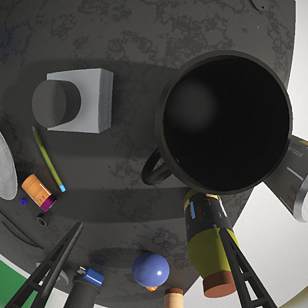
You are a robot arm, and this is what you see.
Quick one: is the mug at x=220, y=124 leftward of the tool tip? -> No.
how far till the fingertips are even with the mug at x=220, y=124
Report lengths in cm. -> 10.6 cm.
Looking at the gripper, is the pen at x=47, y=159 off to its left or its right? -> Left.
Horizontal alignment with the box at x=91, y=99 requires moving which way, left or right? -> Left.
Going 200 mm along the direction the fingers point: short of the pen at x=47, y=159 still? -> No.
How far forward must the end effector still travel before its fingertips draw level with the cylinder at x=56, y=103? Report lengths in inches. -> 1.9 in.
